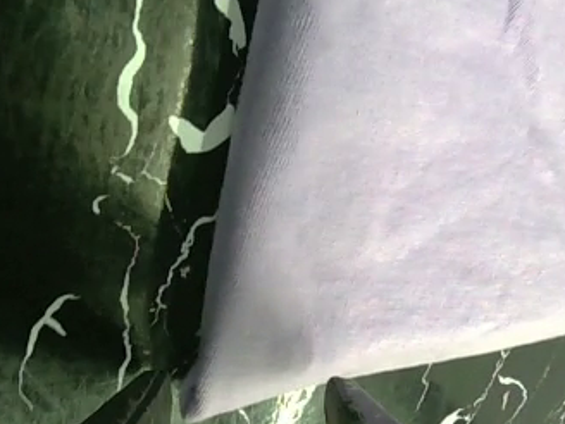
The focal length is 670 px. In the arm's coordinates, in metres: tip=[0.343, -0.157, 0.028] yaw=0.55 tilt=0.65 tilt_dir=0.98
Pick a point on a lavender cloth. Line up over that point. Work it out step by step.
Lavender cloth: pixel (519, 124)
Spot straight below the gripper: (233, 380)
Error right in the picture ~ 0.080 m
Error up in the picture ~ 0.046 m
Picture right, in the arm's axes = (cos(yaw), sin(yaw)) = (cos(0.55), sin(0.55)) = (0.853, 0.523)
Picture up, in the arm's axes = (-sin(yaw), cos(yaw)) = (-0.523, 0.853)
Move = error right * picture right + error up * picture up = 0.080 * (0.853, 0.523) + 0.046 * (-0.523, 0.853) = (0.044, 0.081) m
Goal = tip + move = (0.343, -0.157) + (0.044, 0.081) = (0.387, -0.076) m
Length of the move = sqrt(0.044**2 + 0.081**2) = 0.092 m
Lined up before moving (within 0.02 m)? 0.092 >= 0.02, so no
